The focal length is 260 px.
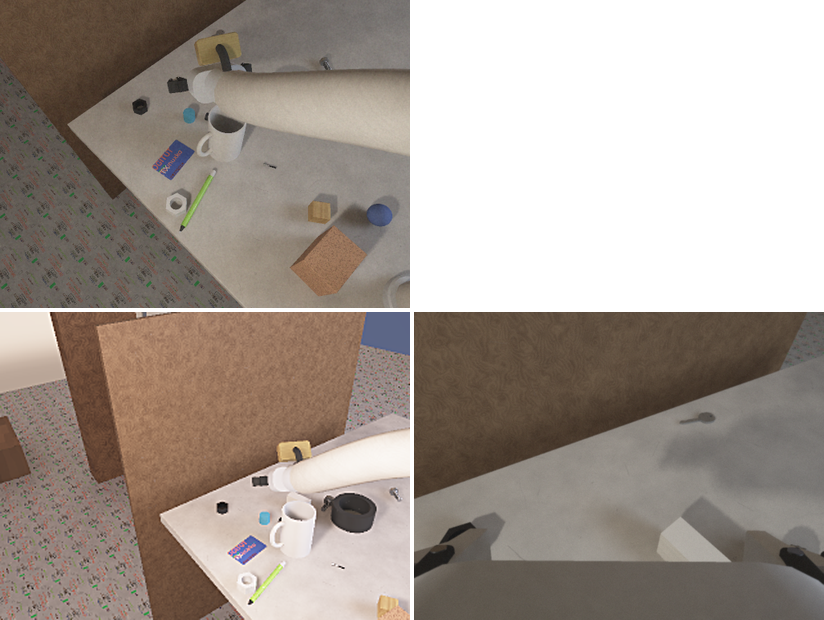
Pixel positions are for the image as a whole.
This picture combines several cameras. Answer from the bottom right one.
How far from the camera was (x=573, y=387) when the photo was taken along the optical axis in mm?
524

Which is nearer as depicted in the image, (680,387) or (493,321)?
(493,321)

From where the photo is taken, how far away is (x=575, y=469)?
1.011 feet

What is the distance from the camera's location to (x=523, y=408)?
19.69 inches

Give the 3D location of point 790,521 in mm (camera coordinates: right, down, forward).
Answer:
(172, 56, 258)

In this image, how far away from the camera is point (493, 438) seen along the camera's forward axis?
1.680 ft

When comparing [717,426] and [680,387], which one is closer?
[717,426]

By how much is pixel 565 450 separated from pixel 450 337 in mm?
246

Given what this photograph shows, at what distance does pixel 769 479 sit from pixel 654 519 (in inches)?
5.73

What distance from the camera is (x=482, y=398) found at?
1.481 ft

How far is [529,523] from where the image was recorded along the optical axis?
26.0 centimetres

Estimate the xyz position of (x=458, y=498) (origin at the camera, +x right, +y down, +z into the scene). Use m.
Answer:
(-0.177, 0.036, 0.282)

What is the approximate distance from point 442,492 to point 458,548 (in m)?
0.24

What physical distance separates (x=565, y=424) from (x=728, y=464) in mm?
377

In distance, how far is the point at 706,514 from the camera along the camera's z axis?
0.26 m

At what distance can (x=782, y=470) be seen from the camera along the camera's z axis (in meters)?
0.30

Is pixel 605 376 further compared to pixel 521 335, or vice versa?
pixel 605 376

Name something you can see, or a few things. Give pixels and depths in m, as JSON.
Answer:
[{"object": "key", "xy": [701, 418], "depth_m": 0.364}, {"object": "block", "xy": [686, 545], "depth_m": 0.204}]
